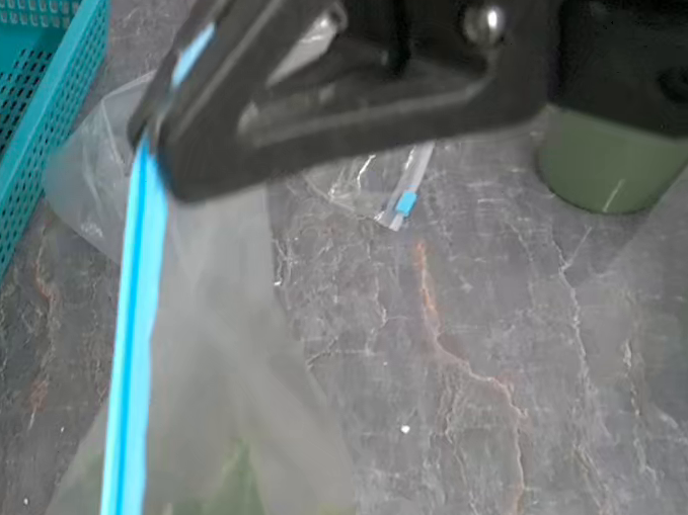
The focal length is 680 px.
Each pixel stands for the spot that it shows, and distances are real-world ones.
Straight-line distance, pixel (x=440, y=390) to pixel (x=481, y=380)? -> 2.5 cm
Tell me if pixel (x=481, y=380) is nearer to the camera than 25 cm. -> No
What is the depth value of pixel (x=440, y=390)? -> 45.3 cm
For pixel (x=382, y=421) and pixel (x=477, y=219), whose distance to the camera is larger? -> Pixel (x=477, y=219)
